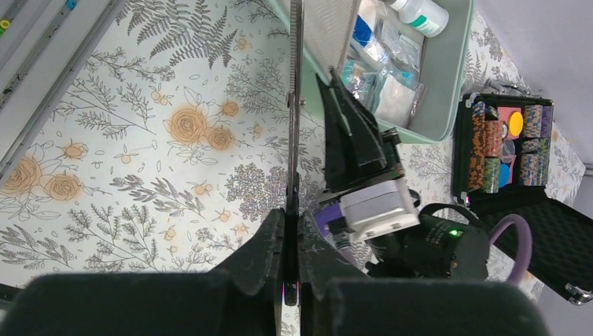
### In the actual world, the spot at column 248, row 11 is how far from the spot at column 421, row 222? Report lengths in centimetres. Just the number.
31.9

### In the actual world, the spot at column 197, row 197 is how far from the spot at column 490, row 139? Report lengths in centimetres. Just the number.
54.4

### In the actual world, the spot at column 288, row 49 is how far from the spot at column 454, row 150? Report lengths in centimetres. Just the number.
38.8

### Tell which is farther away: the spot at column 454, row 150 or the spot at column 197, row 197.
spot at column 454, row 150

